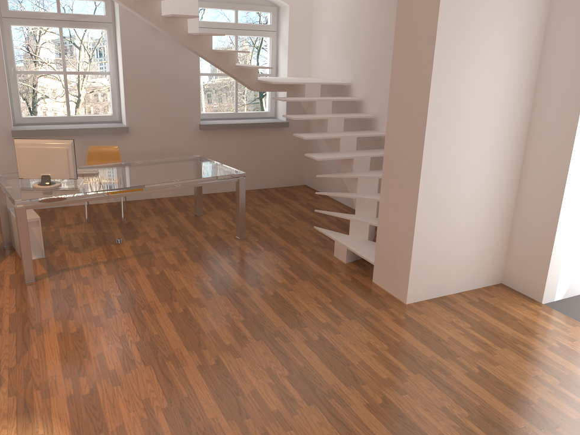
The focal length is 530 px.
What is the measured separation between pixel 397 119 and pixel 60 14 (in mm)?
4564

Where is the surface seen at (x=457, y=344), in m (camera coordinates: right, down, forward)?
(1.24, 0.93, 3.89)

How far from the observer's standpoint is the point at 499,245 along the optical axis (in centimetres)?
479

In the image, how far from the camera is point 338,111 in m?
7.22

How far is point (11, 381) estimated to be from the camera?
130 inches

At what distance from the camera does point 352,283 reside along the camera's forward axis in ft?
15.9

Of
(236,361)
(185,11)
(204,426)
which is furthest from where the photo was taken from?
(185,11)

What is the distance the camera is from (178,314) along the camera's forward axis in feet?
13.8

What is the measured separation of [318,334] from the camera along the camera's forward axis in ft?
13.0

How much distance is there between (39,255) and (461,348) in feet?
13.0

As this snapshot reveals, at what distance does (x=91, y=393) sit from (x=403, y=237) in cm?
263

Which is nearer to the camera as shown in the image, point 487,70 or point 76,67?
point 487,70

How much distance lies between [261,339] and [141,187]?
204 centimetres

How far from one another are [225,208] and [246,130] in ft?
4.32

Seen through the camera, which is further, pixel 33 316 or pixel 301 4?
pixel 301 4

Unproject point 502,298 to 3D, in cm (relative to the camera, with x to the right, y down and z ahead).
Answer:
(187, 72, 464)

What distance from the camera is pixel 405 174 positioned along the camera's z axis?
4.31 m

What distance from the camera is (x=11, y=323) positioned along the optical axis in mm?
3975

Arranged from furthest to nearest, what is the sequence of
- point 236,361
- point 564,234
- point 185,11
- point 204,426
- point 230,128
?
point 230,128 > point 185,11 > point 564,234 > point 236,361 > point 204,426

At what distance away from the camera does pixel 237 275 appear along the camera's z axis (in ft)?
16.2

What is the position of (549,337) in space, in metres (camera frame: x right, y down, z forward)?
(1.99, 0.92, 4.02)

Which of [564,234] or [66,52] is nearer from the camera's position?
[564,234]

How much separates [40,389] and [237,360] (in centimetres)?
122
